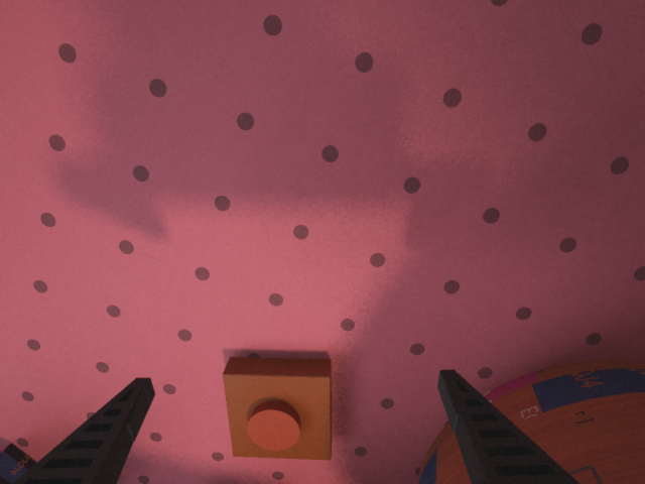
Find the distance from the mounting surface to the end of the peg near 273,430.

0.007 metres

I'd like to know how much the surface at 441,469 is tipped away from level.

73 deg

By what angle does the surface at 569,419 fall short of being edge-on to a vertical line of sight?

14 deg

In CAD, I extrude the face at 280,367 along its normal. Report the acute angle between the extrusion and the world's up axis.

90 deg

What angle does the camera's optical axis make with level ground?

69 deg

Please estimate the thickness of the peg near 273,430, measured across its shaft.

0.029 metres

